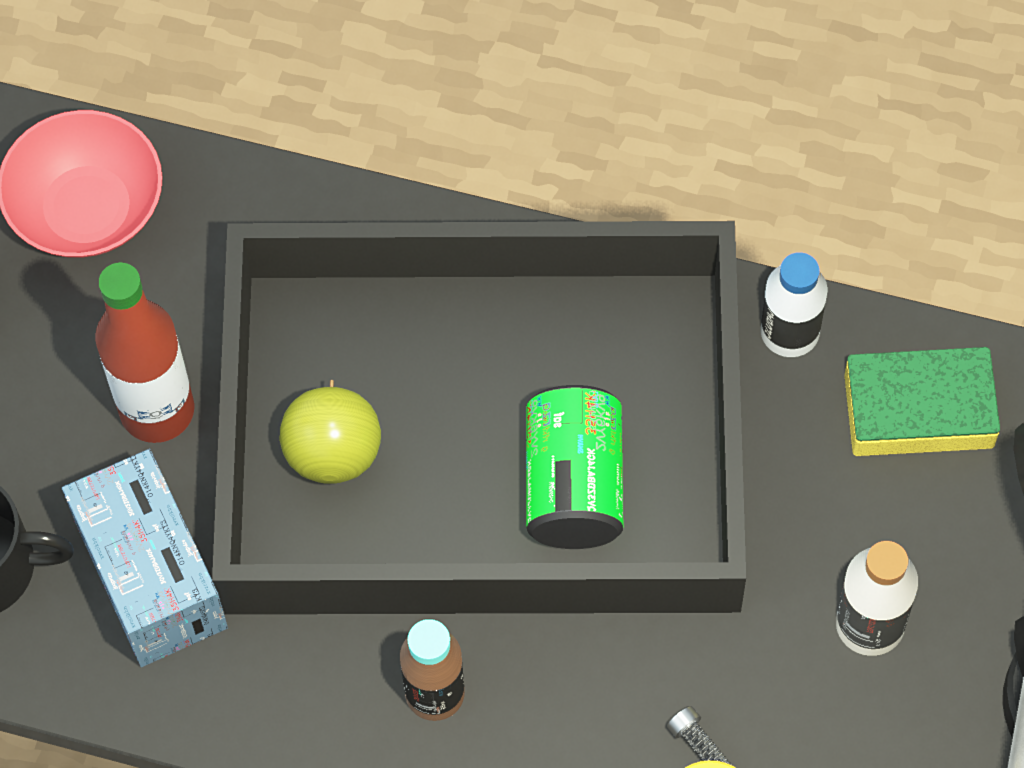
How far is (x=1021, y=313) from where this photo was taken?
3192 millimetres

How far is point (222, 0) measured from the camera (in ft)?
11.010

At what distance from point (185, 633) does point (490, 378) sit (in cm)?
32.1

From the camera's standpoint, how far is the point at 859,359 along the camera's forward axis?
96.62 inches

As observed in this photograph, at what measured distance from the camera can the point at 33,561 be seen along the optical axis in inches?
94.87

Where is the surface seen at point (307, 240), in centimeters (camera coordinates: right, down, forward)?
(-16.1, -11.3, 246.5)

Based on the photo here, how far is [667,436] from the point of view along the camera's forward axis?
8.088 ft

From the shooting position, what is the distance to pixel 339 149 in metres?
3.280

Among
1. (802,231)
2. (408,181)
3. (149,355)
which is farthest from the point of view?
(802,231)

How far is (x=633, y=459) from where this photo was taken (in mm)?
2458

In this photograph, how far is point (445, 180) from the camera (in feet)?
10.708

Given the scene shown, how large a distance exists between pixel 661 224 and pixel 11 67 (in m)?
1.103

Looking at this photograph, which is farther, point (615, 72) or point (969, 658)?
point (615, 72)

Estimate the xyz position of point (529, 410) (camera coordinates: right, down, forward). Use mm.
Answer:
(14, 21, 2421)

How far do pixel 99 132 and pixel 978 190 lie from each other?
3.529ft

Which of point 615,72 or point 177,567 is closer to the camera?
point 177,567

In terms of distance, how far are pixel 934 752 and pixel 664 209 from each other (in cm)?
101.1
